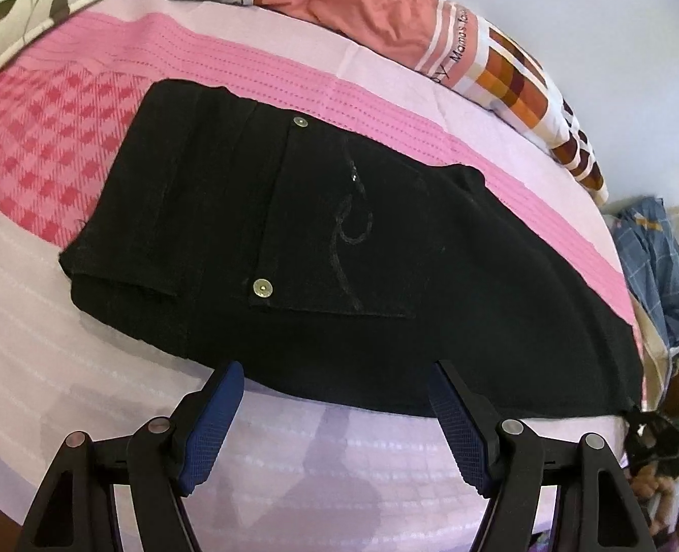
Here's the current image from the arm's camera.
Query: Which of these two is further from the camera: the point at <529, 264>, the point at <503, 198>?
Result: point at <503, 198>
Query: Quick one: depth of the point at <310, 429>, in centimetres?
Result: 15.4
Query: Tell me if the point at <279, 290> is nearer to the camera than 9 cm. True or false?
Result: False.
